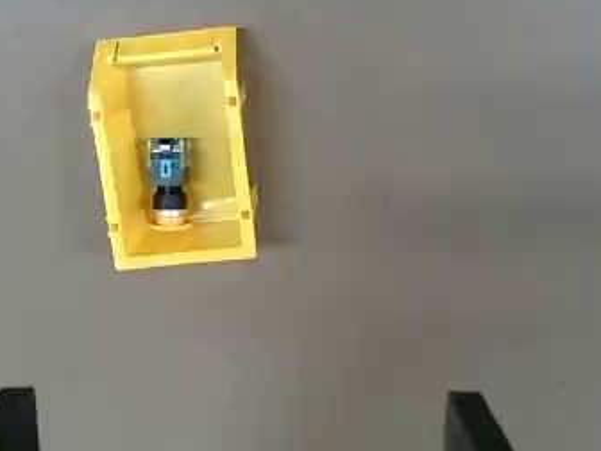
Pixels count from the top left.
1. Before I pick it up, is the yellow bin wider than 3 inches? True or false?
True.
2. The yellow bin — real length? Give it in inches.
7.2
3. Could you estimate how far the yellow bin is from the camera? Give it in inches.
22.9
